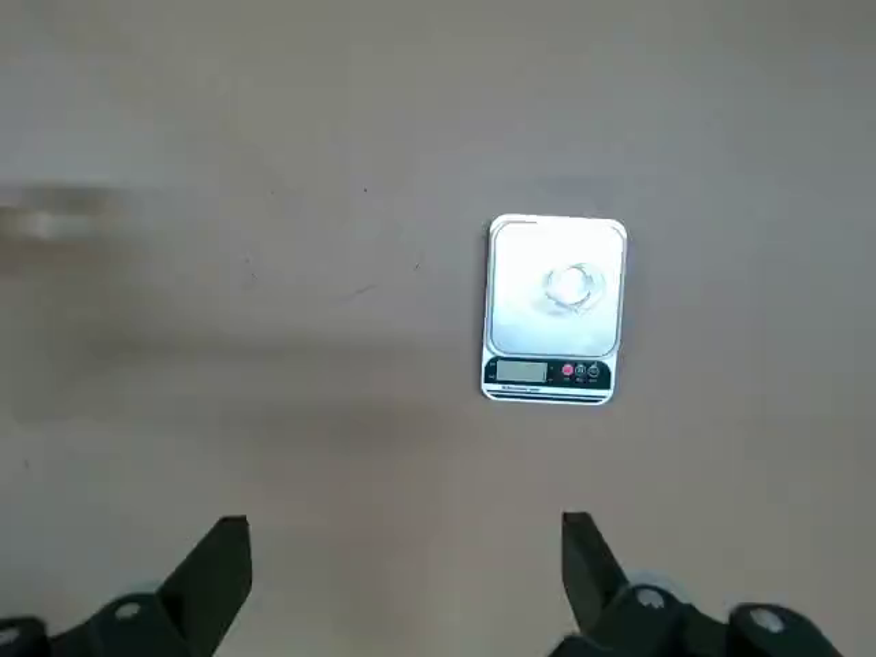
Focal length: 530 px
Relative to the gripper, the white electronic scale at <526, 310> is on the right.
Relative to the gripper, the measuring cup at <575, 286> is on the right.
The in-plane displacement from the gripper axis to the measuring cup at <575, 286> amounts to 0.151m right and 0.054m up.
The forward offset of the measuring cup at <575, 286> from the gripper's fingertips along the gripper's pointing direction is 0.418m.
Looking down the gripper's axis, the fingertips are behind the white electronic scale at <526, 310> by 0.419m.
